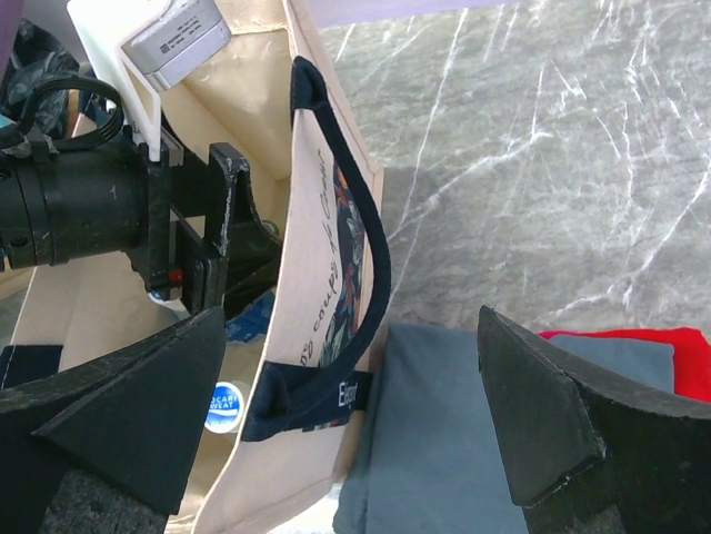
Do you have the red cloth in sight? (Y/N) Y.
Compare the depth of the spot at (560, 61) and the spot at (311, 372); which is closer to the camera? The spot at (311, 372).
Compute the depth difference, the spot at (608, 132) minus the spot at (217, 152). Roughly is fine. ~267 mm.
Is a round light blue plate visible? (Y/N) N.
